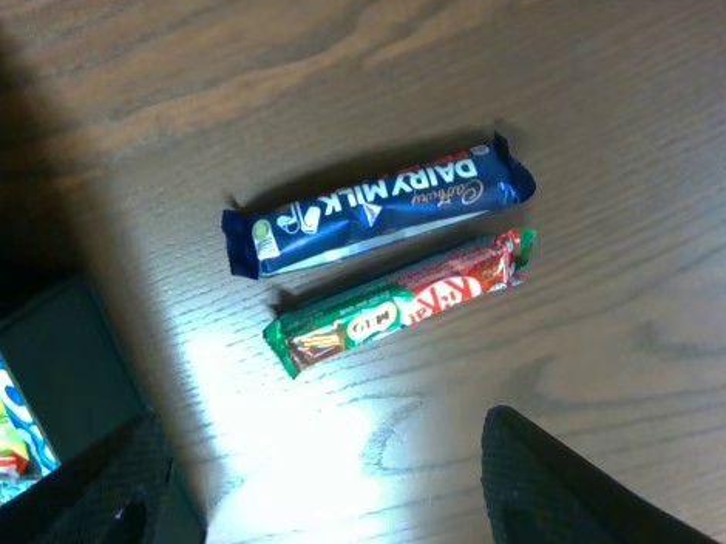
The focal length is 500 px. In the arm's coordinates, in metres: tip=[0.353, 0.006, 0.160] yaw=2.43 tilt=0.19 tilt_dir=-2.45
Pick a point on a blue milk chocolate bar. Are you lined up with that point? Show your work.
Blue milk chocolate bar: at (326, 227)
Spot straight below the gripper: (308, 262)
Offset right in the image ≈ 0.008 m
Offset up in the image ≈ 0.018 m
Image right, in the arm's axes = (cos(yaw), sin(yaw)) = (cos(2.43), sin(2.43)) = (-0.757, 0.653)
Image up, in the arm's axes = (-sin(yaw), cos(yaw)) = (-0.653, -0.757)
Move = offset right × image right + offset up × image up = 0.008 × (-0.757, 0.653) + 0.018 × (-0.653, -0.757) = (-0.018, -0.008) m
New position = tip + move = (0.353, 0.006) + (-0.018, -0.008) = (0.335, -0.002) m
Length of the move = √((-0.018)² + (-0.008)²) = 0.01970 m
Lined up (within 0.02 m)? 0.01970 < 0.02, so yes
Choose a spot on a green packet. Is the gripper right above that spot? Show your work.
Green packet: at (357, 317)
Spot straight below the gripper: (308, 262)
Offset right in the image ≈ 0.024 m
Offset up in the image ≈ -0.028 m
Image right, in the arm's axes = (cos(yaw), sin(yaw)) = (cos(2.43), sin(2.43)) = (-0.757, 0.653)
Image up, in the arm's axes = (-sin(yaw), cos(yaw)) = (-0.653, -0.757)
Move = offset right × image right + offset up × image up = 0.024 × (-0.757, 0.653) + (-0.028) × (-0.653, -0.757) = (0.000, 0.037) m
New position = tip + move = (0.353, 0.006) + (0.000, 0.037) = (0.353, 0.043) m
Length of the move = √(0.000² + 0.037²) = 0.037 m
Lined up (within 0.02 m)? 0.037 ≥ 0.02, so no
